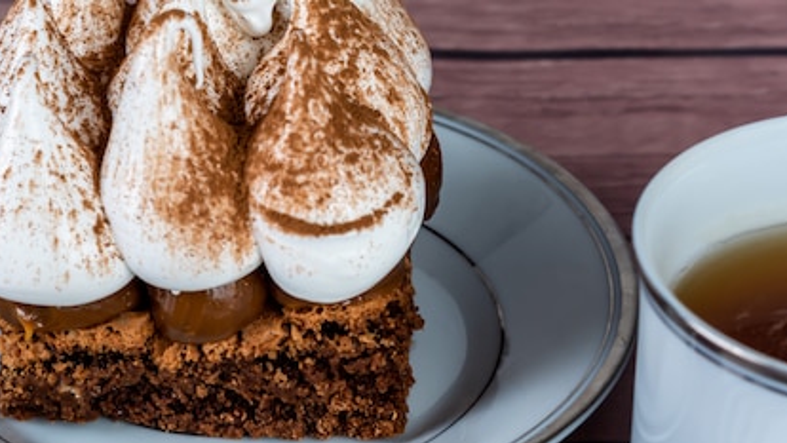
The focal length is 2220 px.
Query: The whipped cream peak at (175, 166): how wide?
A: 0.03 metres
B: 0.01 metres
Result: A
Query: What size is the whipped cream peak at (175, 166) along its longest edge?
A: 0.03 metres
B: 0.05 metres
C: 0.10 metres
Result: B
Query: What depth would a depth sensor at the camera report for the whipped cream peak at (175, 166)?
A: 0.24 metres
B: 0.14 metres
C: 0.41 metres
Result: C
